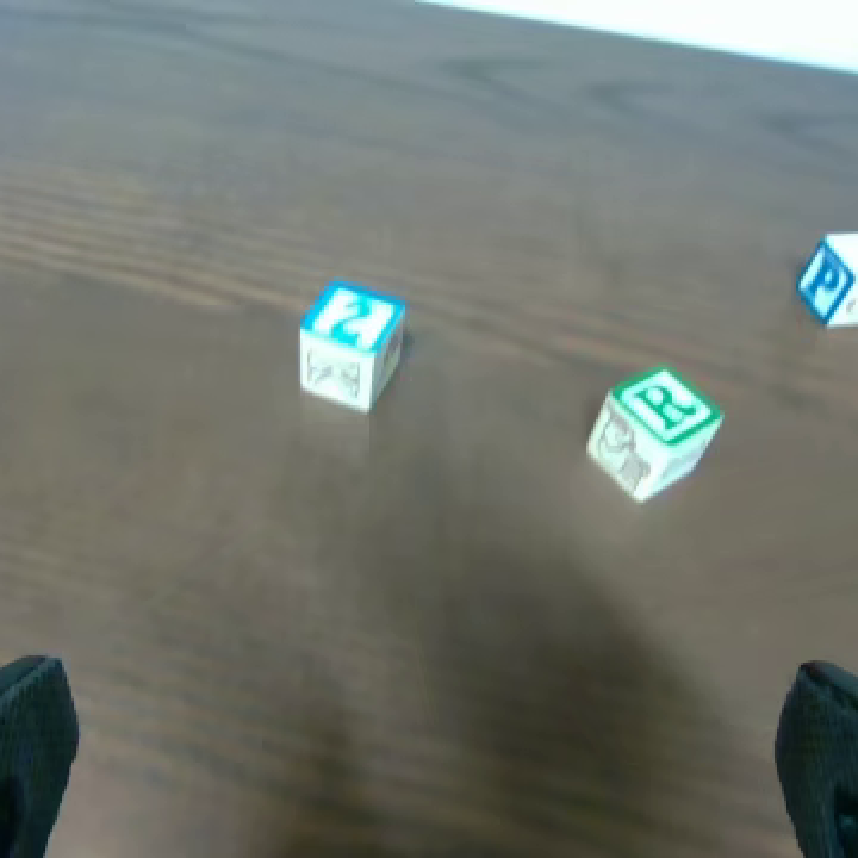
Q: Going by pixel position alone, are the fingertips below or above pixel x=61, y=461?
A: below
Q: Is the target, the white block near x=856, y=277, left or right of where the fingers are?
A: right
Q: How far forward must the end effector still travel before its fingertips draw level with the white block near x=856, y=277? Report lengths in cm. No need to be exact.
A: 25
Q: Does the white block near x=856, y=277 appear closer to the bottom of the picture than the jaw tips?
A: no
